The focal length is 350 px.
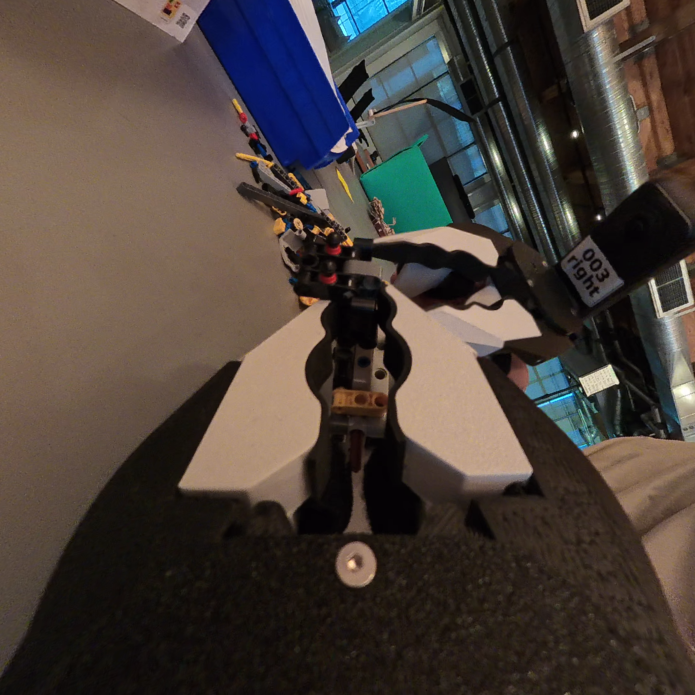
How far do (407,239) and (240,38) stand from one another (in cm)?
38.4

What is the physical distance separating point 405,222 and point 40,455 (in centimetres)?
142.1

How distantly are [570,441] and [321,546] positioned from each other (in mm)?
55

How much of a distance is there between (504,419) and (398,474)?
27mm

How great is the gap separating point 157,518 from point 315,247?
9.7 centimetres

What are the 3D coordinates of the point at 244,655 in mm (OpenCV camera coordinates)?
(-12, 37, 45)

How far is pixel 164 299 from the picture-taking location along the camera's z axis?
0.559 feet

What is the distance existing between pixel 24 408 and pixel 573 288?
0.288 metres

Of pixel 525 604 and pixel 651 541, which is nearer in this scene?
pixel 525 604

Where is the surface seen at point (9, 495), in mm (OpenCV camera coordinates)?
(-87, 38, 97)

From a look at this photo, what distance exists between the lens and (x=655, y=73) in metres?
2.955

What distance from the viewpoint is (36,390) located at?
0.362 feet

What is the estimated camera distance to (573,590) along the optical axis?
49mm

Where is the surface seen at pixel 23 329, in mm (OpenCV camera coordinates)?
(-101, -6, 113)

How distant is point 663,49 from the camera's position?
2775mm

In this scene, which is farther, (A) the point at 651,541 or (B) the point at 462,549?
(A) the point at 651,541

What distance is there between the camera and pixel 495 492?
0.065 meters

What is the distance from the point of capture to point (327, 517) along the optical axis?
7.90 inches

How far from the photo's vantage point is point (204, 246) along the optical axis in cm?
21.7

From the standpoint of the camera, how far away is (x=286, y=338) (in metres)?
0.104
